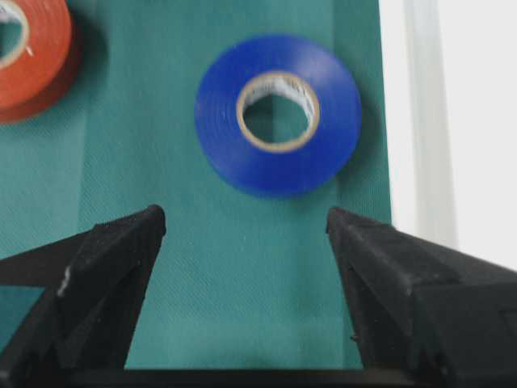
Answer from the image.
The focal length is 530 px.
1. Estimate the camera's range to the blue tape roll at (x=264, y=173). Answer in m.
Its depth is about 0.228 metres.
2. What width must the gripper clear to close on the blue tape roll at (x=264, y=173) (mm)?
Roughly 73 millimetres.
